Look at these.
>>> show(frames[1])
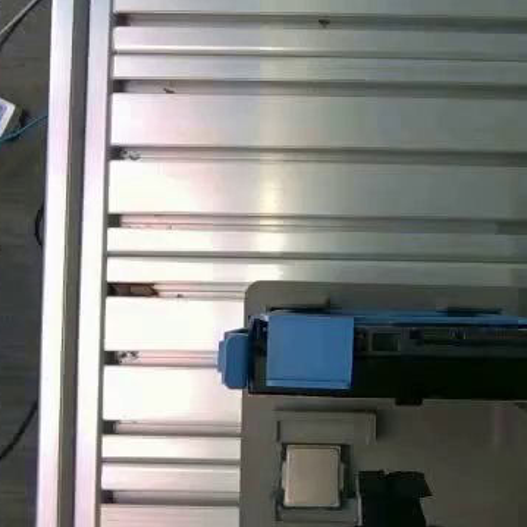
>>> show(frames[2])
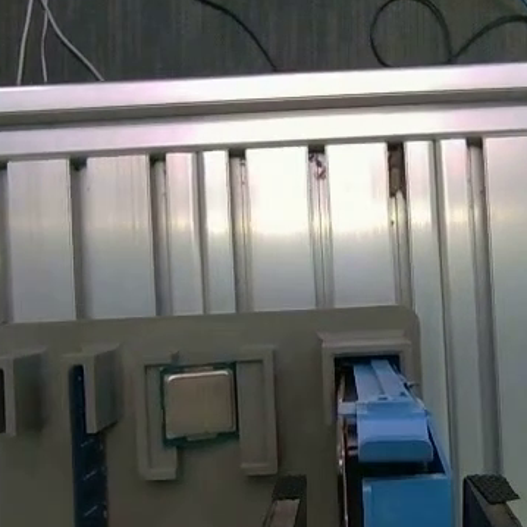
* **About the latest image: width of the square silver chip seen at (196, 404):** 3.2 cm
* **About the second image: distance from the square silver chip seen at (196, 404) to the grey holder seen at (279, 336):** 5.0 cm
